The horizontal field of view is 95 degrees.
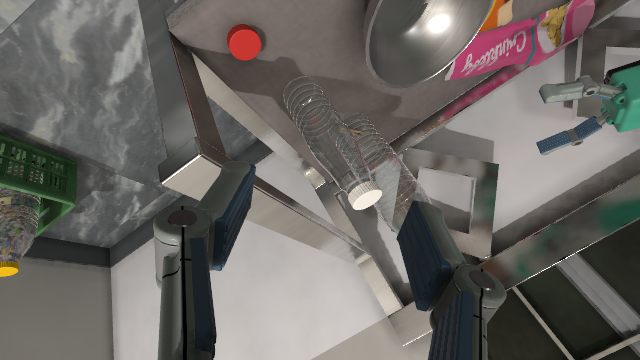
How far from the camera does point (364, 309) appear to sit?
0.760 metres

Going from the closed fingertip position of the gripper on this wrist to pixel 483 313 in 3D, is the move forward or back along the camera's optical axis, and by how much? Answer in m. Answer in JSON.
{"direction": "back", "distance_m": 0.039}

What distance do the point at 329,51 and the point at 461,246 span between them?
1.679 feet

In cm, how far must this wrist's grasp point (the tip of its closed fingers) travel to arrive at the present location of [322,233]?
36.5

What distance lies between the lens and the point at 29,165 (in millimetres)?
753

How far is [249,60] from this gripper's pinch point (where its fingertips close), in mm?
368

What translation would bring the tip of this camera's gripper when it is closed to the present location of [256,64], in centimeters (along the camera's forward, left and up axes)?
(30.8, 9.8, 18.5)

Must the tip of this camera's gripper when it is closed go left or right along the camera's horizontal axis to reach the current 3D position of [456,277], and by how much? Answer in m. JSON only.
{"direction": "right", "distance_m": 0.038}

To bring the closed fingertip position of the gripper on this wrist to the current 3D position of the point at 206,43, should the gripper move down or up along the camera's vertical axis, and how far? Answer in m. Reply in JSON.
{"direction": "up", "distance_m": 0.192}

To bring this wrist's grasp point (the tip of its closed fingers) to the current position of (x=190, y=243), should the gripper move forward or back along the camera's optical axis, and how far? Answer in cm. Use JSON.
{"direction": "back", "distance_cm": 4.7}

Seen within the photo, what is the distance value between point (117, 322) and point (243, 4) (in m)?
1.234

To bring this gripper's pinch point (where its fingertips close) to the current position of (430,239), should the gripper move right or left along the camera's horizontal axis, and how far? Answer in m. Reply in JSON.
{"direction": "right", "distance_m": 0.036}

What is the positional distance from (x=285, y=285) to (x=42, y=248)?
2.929 ft

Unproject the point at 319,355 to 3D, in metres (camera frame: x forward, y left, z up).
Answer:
(0.763, 0.001, -0.455)

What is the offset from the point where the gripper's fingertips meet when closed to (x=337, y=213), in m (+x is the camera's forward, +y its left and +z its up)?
(0.648, -0.042, -0.073)

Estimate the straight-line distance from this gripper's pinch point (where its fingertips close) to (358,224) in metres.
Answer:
0.743

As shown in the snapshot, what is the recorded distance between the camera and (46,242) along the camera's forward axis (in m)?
1.060

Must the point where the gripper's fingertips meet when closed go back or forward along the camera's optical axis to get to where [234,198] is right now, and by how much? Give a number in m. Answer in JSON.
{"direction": "back", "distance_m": 0.024}

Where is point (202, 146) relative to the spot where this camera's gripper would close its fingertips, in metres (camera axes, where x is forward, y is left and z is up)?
(0.133, 0.107, 0.044)

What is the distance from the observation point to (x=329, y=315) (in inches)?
31.12
